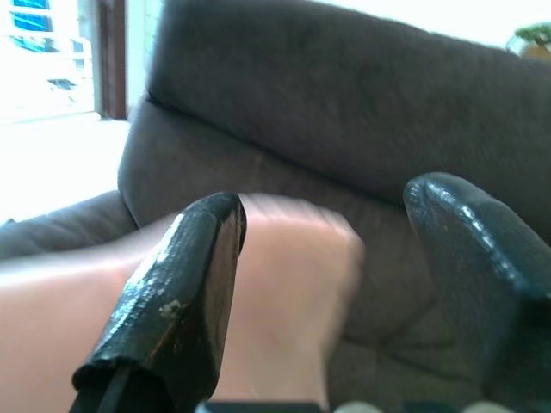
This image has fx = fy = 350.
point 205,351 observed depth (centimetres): 6
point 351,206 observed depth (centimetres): 45
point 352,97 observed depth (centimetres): 42
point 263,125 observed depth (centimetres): 47
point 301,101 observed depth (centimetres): 44
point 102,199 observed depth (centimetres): 58
